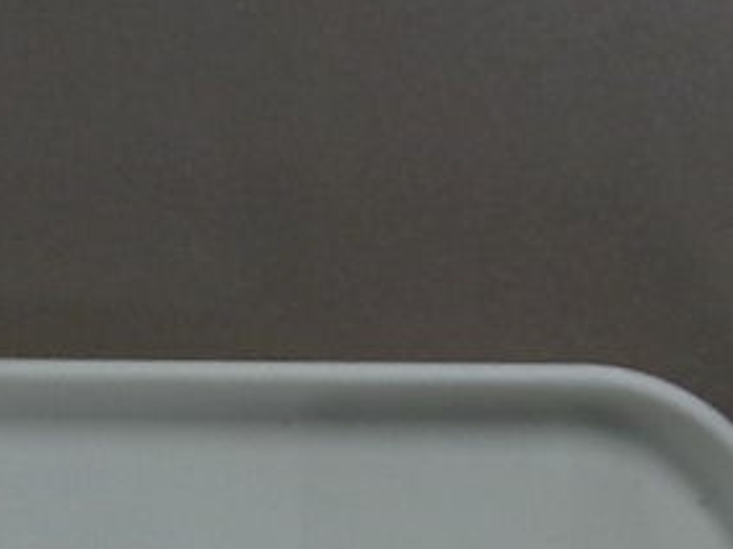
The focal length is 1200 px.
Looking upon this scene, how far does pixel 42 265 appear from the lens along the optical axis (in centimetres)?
20.7

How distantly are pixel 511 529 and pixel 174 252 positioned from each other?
73 mm

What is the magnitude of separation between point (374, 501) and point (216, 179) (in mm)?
60

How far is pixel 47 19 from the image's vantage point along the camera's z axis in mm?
209

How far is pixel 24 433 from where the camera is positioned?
0.204 meters

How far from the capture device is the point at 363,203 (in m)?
0.202

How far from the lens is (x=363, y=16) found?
203mm

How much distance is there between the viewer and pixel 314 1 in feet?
0.669

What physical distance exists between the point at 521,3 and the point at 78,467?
0.107 m

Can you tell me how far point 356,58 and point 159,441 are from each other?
72 mm

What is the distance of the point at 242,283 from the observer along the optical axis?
8.00 inches

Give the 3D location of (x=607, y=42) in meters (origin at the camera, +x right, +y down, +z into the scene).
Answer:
(0.040, -0.038, 0.198)

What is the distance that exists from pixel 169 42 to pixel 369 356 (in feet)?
0.204

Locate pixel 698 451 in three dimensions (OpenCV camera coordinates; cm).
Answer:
(5.3, 2.8, 18.6)

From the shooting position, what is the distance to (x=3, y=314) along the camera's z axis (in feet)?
0.679

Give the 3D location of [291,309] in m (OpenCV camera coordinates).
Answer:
(-0.013, 0.006, 0.202)

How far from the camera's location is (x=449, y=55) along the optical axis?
20.1cm

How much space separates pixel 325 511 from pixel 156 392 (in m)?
0.034
